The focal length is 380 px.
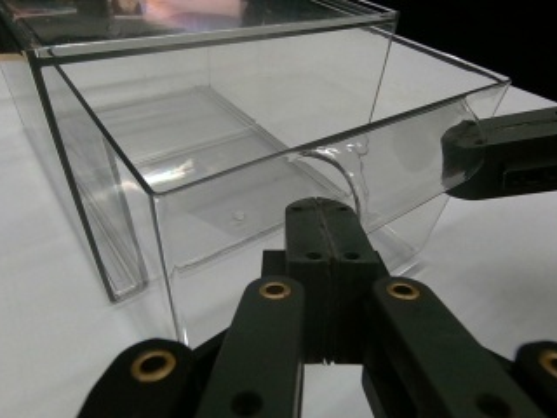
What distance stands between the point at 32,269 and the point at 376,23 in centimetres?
20.5

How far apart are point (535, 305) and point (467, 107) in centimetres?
13.3

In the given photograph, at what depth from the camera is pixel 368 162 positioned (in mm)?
100

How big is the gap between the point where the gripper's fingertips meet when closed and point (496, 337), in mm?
129

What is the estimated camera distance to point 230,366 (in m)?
0.053

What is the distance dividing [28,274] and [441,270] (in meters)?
0.214

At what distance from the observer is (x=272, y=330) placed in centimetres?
6.1

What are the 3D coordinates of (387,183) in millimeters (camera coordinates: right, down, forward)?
(32, -7, 110)

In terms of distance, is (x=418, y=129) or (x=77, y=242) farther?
(x=77, y=242)

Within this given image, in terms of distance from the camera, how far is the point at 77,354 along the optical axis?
0.155 m

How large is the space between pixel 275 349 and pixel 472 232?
219 mm

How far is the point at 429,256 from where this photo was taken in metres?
0.218

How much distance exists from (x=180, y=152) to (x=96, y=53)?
164mm

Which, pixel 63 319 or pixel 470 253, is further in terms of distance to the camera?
pixel 470 253

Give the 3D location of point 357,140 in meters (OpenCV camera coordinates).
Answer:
(0.020, -0.017, 0.095)

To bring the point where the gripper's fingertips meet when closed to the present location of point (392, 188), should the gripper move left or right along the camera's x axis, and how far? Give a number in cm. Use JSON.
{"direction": "right", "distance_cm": 2.5}

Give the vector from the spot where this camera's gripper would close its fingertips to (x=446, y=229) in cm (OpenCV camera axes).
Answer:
(9.7, 0.5, 12.5)

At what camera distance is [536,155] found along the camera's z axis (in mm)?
126

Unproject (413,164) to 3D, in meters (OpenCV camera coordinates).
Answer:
(0.040, -0.013, 0.112)

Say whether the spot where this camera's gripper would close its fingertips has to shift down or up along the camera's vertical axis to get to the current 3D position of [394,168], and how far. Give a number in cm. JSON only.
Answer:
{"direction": "up", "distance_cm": 1.9}

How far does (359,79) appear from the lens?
0.206 metres

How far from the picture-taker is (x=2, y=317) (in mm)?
164

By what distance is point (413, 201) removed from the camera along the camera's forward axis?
0.407 ft

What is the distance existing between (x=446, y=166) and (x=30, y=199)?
8.85 inches

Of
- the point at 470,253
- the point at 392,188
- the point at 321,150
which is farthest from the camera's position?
the point at 470,253

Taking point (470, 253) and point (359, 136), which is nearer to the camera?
point (359, 136)

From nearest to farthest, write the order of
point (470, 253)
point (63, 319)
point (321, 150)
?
point (321, 150), point (63, 319), point (470, 253)
